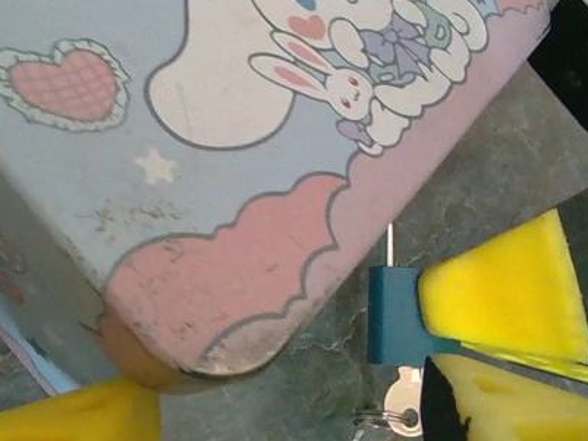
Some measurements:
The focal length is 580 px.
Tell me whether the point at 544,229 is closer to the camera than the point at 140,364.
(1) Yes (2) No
2

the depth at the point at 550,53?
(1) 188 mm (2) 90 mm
1

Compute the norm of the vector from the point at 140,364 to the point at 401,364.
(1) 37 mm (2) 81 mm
2

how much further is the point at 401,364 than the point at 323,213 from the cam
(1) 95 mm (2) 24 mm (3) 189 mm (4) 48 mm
4

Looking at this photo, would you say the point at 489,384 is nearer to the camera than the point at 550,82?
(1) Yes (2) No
1

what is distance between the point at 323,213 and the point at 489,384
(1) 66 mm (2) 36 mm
2

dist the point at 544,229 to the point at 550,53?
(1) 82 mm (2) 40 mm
1

